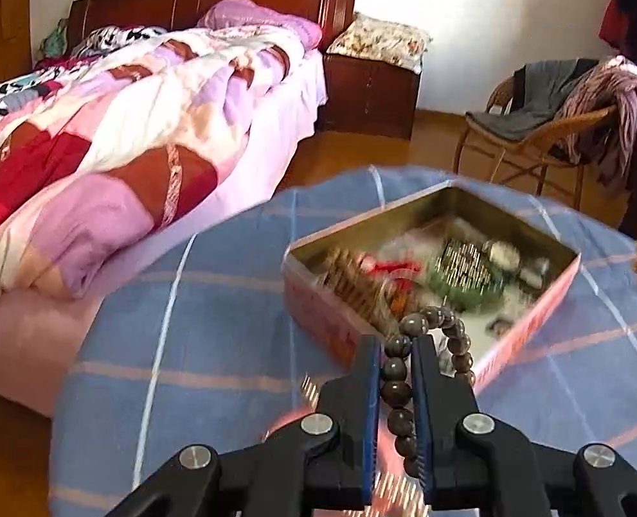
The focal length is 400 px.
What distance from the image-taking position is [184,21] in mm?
2040

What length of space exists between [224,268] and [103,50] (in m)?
2.17

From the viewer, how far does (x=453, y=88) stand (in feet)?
7.53

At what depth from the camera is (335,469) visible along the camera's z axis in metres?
0.07

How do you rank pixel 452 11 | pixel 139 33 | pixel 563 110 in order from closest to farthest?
pixel 563 110 → pixel 139 33 → pixel 452 11

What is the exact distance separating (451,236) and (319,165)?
5.165 feet

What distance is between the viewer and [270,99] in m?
1.24

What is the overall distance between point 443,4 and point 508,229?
2308 millimetres

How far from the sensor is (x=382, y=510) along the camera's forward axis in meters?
0.17

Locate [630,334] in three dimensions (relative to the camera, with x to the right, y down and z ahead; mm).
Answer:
(262, 70, 257)

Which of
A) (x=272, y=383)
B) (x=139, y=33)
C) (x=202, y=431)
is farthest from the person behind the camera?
(x=139, y=33)

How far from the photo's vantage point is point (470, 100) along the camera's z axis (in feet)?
7.62

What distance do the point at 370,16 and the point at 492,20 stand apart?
2.541ft

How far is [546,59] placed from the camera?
2.03 m

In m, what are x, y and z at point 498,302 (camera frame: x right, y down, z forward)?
(0.145, 0.037, 0.297)

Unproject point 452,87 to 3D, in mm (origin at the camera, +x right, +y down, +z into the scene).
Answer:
(838, -1119, 2296)

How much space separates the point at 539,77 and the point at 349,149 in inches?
41.36

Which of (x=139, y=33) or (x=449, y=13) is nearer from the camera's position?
(x=139, y=33)

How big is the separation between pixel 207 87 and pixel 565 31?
93.23 inches

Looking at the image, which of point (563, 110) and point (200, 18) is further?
point (200, 18)

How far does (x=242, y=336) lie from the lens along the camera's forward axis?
27.0 cm

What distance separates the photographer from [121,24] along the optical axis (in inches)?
81.82

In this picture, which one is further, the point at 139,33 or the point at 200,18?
the point at 200,18
